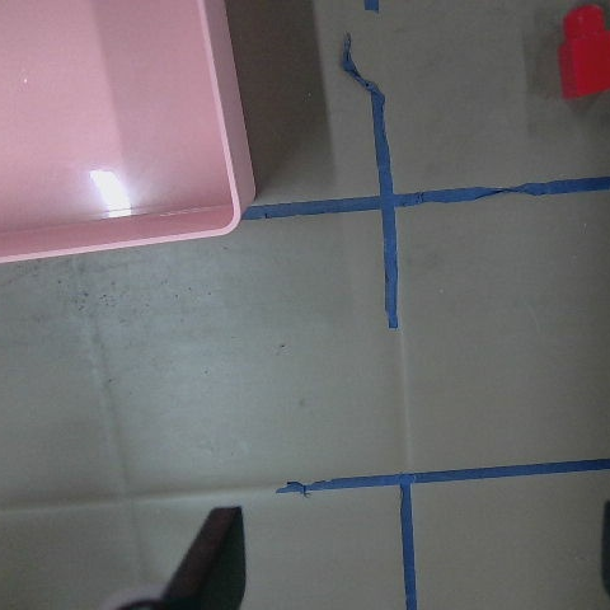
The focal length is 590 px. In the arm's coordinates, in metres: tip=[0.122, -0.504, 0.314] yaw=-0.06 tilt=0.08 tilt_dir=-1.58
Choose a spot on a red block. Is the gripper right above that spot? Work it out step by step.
Red block: at (590, 51)
Spot straight below the gripper: (390, 301)
Offset right in the picture ≈ 0.139 m
Offset up in the picture ≈ 0.179 m
Picture right, in the arm's axes = (cos(yaw), sin(yaw)) = (cos(-0.06), sin(-0.06)) = (0.998, -0.060)
Picture up, in the arm's axes = (-sin(yaw), cos(yaw)) = (0.060, 0.998)
Move = offset right * picture right + offset up * picture up = 0.139 * (0.998, -0.060) + 0.179 * (0.060, 0.998) = (0.149, 0.170) m
New position = tip + move = (0.122, -0.504) + (0.149, 0.170) = (0.271, -0.334) m
Length of the move = sqrt(0.149^2 + 0.170^2) = 0.226 m
Lined up (within 0.02 m)? 0.226 >= 0.02, so no
